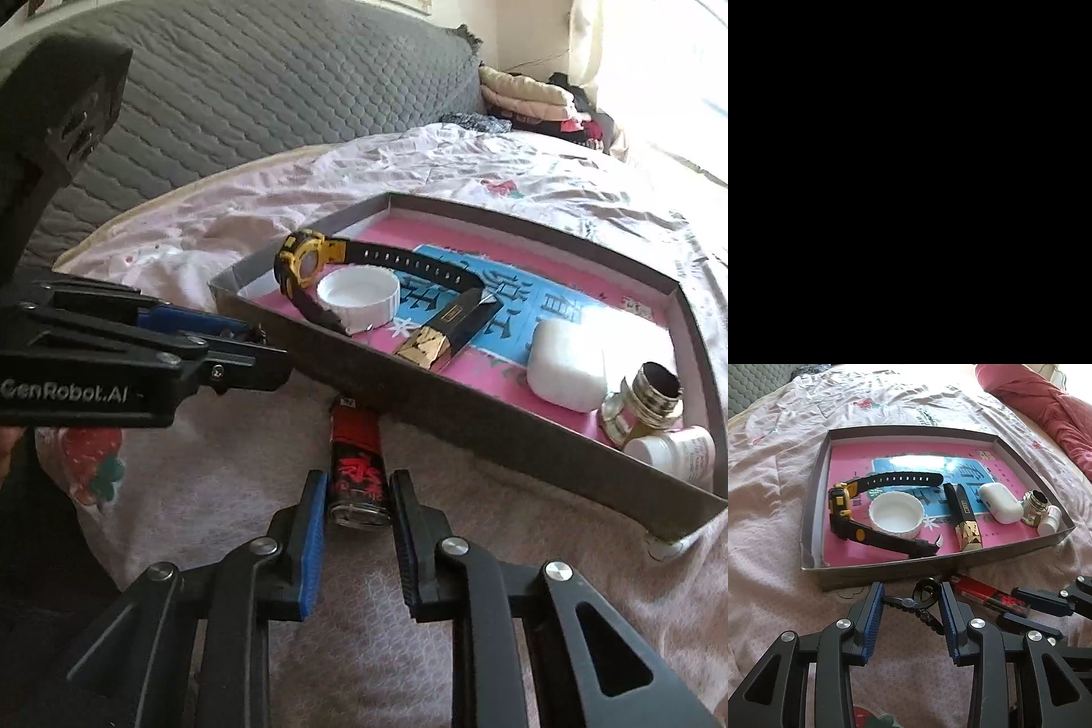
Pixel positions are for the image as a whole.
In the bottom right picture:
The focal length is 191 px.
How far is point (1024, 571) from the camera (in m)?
0.181
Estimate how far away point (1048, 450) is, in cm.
44.2
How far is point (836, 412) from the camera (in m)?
0.335
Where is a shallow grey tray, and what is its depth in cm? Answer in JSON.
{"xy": [885, 566], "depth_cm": 12.6}
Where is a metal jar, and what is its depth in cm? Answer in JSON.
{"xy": [1035, 508], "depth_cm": 19.5}
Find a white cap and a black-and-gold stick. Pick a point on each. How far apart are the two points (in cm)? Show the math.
White cap: at (896, 514), depth ≈ 17.2 cm
Black-and-gold stick: at (965, 517), depth ≈ 16.8 cm
Gap in the image plane ≈ 6.3 cm
Depth gap = 17.2 − 16.8 = 0.4 cm
Total distance = √(gap in the image plane² + depth gap²) = √(6.3² + 0.4²) = 6.3 cm
